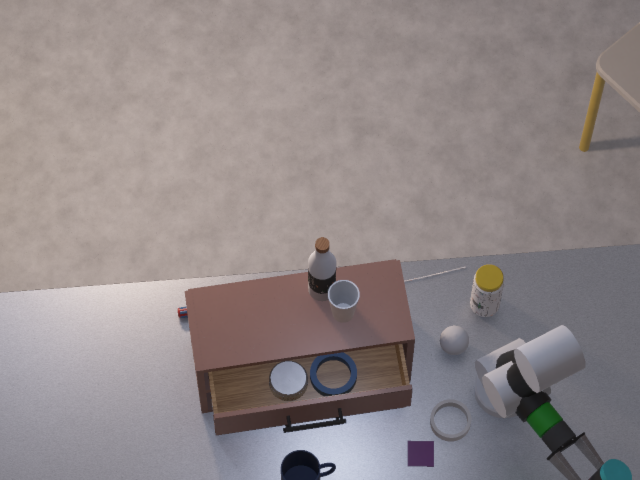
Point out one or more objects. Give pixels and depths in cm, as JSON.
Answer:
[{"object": "can", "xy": [288, 380], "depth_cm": 479.1}, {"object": "bottle", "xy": [321, 270], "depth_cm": 464.8}]

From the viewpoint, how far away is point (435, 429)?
4.902 m

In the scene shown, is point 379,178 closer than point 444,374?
No

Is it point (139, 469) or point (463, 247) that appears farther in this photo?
point (463, 247)

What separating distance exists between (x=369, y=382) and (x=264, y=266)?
116.9 centimetres

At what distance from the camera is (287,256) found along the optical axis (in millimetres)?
5954

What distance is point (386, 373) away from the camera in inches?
190.39

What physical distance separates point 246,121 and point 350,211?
0.400m

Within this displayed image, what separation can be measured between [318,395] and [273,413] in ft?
0.470

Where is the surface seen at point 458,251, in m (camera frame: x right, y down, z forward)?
(0.375, 0.031, 5.961)

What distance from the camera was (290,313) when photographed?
4.770 meters

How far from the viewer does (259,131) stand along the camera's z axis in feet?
20.066

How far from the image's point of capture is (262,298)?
4785mm

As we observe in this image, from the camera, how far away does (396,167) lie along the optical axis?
6.070 m

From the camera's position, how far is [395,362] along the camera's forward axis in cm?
484.7

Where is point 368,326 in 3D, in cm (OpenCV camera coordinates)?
(10.5, 18.7, 475.7)

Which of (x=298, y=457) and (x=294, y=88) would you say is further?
(x=294, y=88)

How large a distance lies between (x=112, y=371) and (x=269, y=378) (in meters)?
0.406
